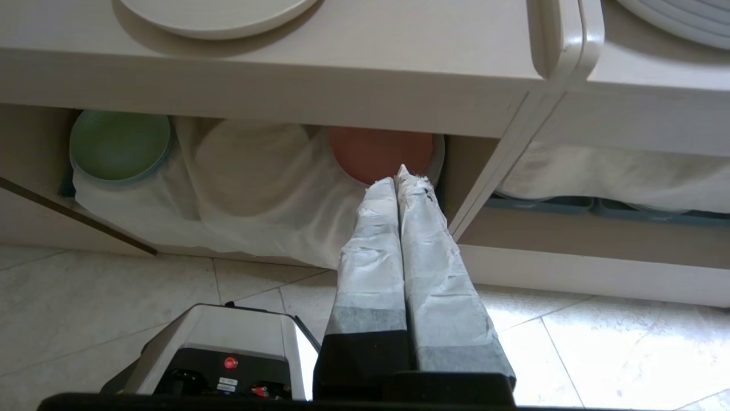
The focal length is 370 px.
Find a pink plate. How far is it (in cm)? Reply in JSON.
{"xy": [379, 152], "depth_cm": 71.1}
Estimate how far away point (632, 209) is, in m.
0.770
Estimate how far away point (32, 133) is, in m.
0.691
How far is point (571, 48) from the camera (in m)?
0.271
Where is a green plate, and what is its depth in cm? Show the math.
Position in the image: (118, 145)
Opposite edges: (69, 145), (170, 152)
Apparent size = √((170 − 69)² + (152 − 145)²) = 101 px
Actual size ≈ 20.9 cm
Depth = focal length × actual size / apparent size = 370 × 20.9 / 101 = 76.6 cm
